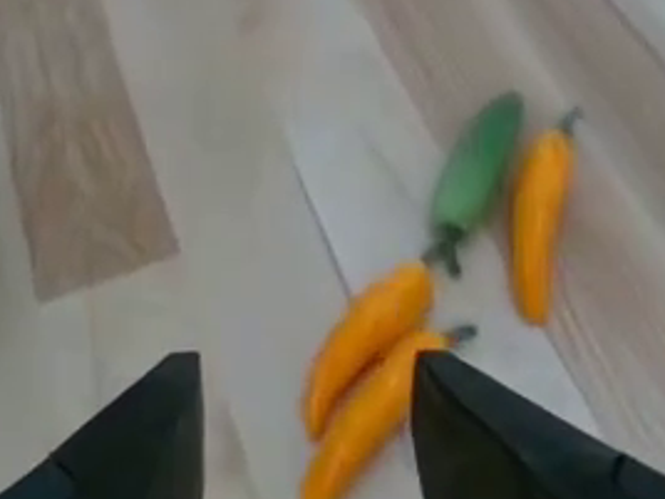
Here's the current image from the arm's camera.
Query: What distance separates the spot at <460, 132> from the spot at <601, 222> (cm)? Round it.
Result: I'd say 5 cm.
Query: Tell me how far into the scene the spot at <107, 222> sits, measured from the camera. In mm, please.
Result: The depth is 251 mm.
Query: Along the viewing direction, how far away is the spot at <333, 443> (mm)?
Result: Maybe 205 mm.
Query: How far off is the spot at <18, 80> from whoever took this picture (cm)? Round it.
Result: Approximately 28 cm.
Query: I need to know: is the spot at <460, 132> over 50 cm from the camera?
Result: nope
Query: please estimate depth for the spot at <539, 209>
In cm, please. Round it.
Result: Approximately 23 cm.
